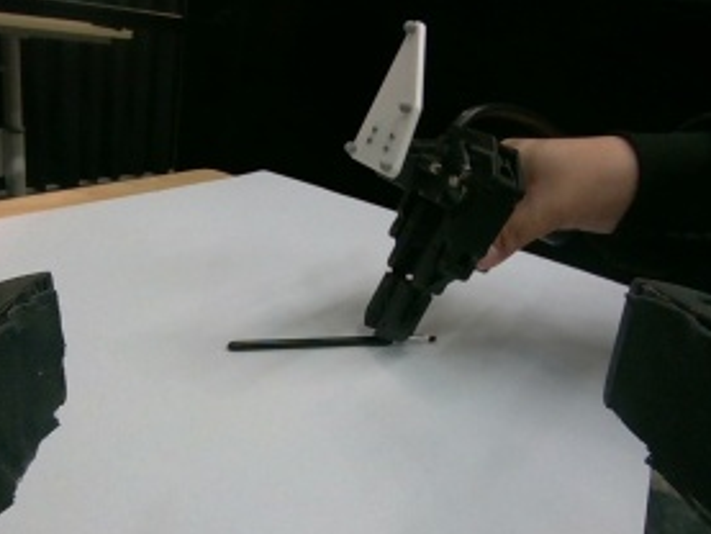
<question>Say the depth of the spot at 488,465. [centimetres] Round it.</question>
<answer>Roughly 29 centimetres from the viewpoint.</answer>
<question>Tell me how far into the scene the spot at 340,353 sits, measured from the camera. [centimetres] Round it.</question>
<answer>Around 36 centimetres.</answer>
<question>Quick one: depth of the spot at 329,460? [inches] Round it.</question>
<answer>It's about 11 inches away.</answer>
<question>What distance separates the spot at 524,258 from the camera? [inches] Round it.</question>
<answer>That's 25 inches.</answer>
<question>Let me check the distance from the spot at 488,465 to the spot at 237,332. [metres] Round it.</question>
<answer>Roughly 0.17 metres.</answer>
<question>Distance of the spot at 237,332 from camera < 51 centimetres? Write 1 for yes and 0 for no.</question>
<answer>1</answer>
